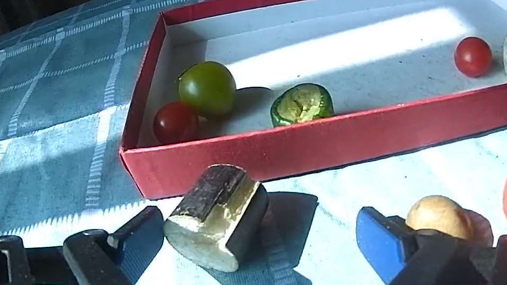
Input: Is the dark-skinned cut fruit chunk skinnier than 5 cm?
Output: Yes
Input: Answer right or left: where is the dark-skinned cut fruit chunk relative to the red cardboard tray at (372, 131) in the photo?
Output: left
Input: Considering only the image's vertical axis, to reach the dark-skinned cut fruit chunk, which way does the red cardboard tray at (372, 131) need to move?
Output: down
